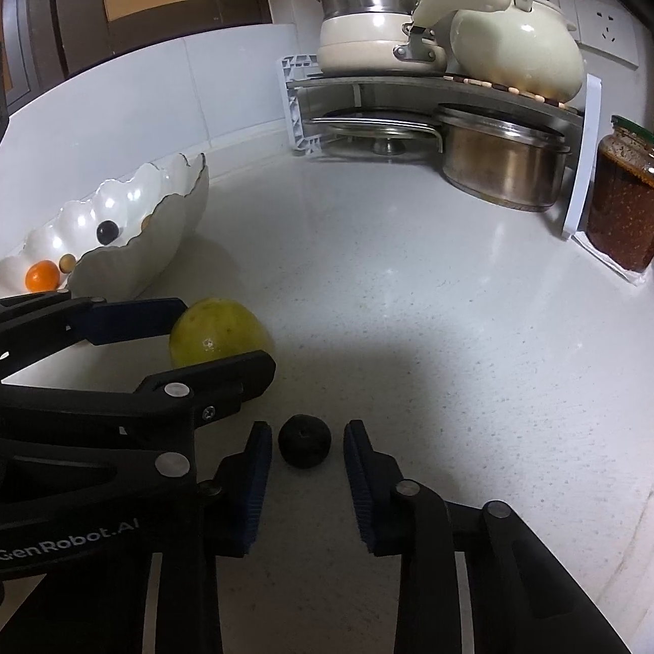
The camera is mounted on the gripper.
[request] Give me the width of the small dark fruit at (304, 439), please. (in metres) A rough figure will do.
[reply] 0.02 meters
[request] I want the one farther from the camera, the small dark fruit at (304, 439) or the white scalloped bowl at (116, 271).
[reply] the white scalloped bowl
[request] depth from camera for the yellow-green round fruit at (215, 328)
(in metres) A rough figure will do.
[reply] 0.13 meters
